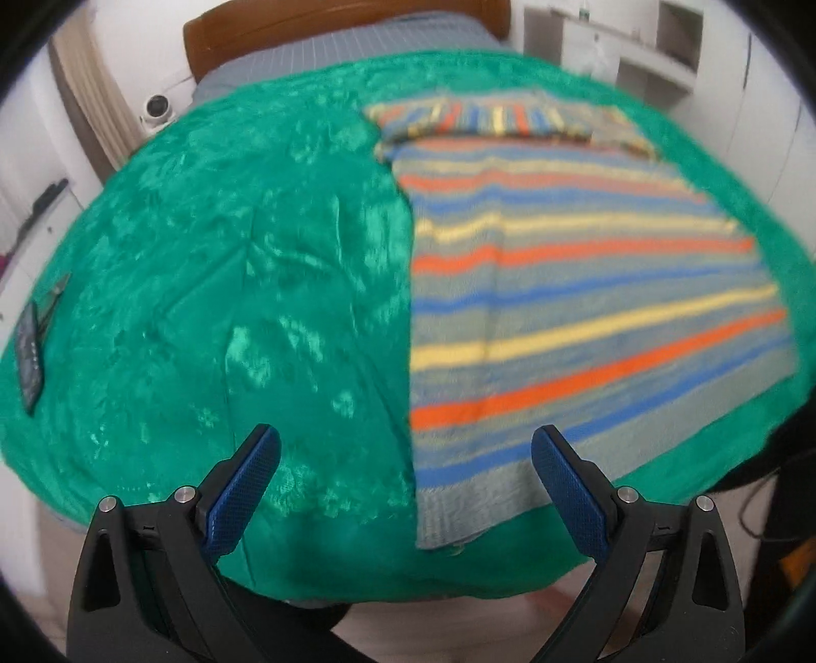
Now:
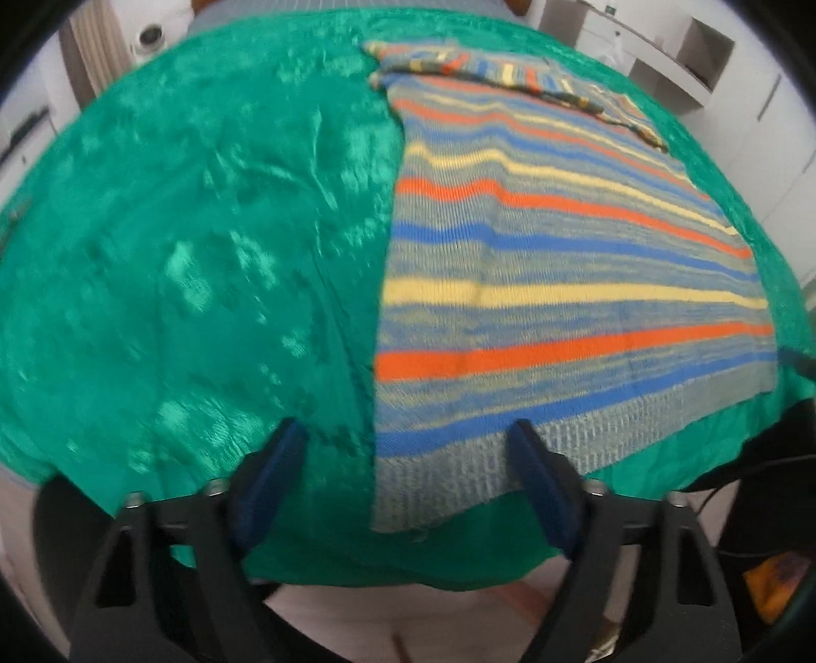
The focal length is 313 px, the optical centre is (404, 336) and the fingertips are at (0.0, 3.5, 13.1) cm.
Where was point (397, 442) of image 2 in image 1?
[432, 477]
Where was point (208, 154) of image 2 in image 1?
[246, 245]
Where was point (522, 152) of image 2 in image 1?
[517, 206]
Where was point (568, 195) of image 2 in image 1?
[562, 241]
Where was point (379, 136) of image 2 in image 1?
[391, 216]
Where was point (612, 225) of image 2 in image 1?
[605, 259]
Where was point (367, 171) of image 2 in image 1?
[385, 252]
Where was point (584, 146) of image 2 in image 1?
[575, 183]
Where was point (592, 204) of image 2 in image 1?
[584, 244]
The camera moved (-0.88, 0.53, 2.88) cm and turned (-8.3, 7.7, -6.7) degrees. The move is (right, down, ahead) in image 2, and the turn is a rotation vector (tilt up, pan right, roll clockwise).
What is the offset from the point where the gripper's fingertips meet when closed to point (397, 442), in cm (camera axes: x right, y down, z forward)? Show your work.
In image 1: (432, 477)
Lens distortion: too large to triangulate
Depth by eye ≈ 10.2 cm
Right of the camera = (x - centre x) * depth / focal length = (397 - 404) * 10.2 / 313 = -0.2 cm
Down from the camera = (y - centre y) * depth / focal length = (442 - 336) * 10.2 / 313 = 3.5 cm
Offset = (right, down, depth) - fingertips = (-0.2, 3.5, 10.2) - (0.0, 3.5, 13.1) = (-0.2, 0.0, -2.9) cm
Between the fingers? maybe
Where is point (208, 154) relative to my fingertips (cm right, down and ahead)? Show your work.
In image 1: (246, 245)
Lens distortion: too large to triangulate
Depth by eye ≈ 14.6 cm
Right of the camera ≈ -12.5 cm
Down from the camera ≈ -11.7 cm
Offset = (right, down, depth) - fingertips = (-12.5, -11.7, 14.6) - (0.0, 3.5, 13.1) = (-12.5, -15.2, 1.5) cm
Between the fingers? no
